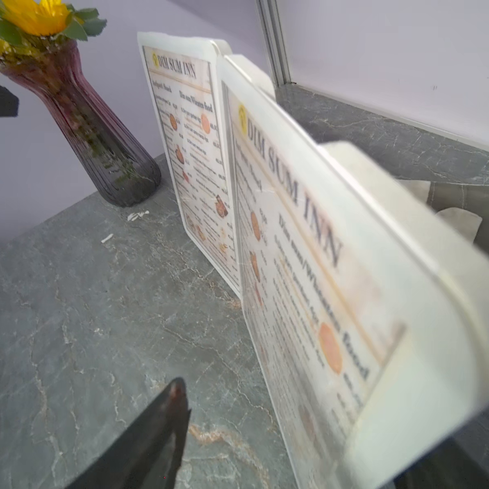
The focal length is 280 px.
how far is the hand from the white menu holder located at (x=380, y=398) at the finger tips 45mm.
